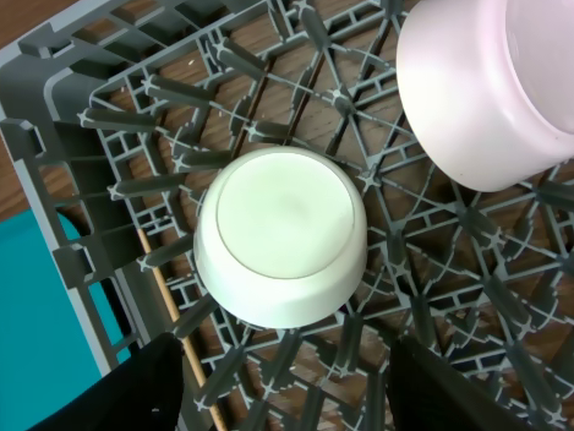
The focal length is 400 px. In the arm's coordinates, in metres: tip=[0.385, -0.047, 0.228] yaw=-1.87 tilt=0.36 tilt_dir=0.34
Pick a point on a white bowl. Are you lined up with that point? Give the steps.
White bowl: at (280, 234)
Where the gripper would land: (337, 237)
Error right in the picture ≈ -0.031 m
Error up in the picture ≈ 0.002 m
Picture right, in the arm's axes = (cos(yaw), sin(yaw)) = (cos(-1.87), sin(-1.87)) = (-0.295, -0.956)
Picture up, in the arm's axes = (-sin(yaw), cos(yaw)) = (0.956, -0.295)
Move = error right × picture right + error up × picture up = -0.031 × (-0.295, -0.956) + 0.002 × (0.956, -0.295) = (0.011, 0.029) m
Target = tip + move = (0.385, -0.047) + (0.011, 0.029) = (0.396, -0.018) m
Distance to move = √(0.011² + 0.029²) = 0.031 m
Lined up (within 0.02 m)? 0.031 ≥ 0.02, so no
